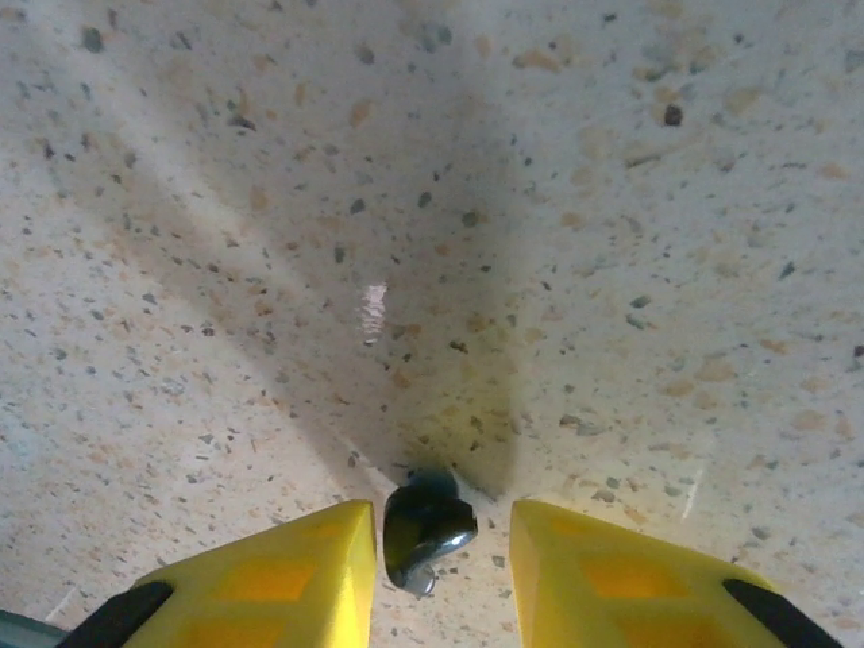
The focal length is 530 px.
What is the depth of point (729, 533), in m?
0.080
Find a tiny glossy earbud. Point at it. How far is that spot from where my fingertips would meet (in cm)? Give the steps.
Where the fingertips would meet: pixel (441, 525), depth ~ 9.3 cm
Tiny glossy earbud: pixel (425, 524), depth ~ 8.9 cm
Forward = object depth - fingertip depth = 8.9 - 9.3 = -0.4 cm
Right of the fingertips ~ -0.3 cm
Down from the fingertips ~ -0.2 cm
Total distance = sqrt(forward**2 + right**2 + down**2) = sqrt((-0.4)**2 + (-0.3)**2 + (-0.2)**2) = 0.5 cm
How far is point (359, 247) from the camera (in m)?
0.076
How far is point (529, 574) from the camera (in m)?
0.076
